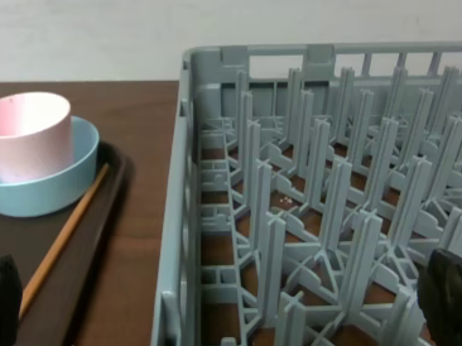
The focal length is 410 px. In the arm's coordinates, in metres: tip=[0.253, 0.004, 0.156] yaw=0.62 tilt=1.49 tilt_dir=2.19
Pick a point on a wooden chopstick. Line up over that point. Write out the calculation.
Wooden chopstick: at (67, 230)
Where the gripper would land: below the image
Gap right in the image ≈ -0.126 m
Gap up in the image ≈ 0.185 m
Image right, in the arm's axes = (cos(yaw), sin(yaw)) = (cos(0.62), sin(0.62)) = (0.814, 0.581)
Image up, in the arm's axes = (-sin(yaw), cos(yaw)) = (-0.581, 0.814)
Move = gap right × image right + gap up × image up = -0.126 × (0.814, 0.581) + 0.185 × (-0.581, 0.814) = (-0.210, 0.077) m
Target = tip + move = (0.253, 0.004) + (-0.210, 0.077) = (0.043, 0.081) m
Distance to move = √((-0.210)² + 0.077²) = 0.224 m
Lined up already (within 0.02 m)? 0.224 ≥ 0.02, so no
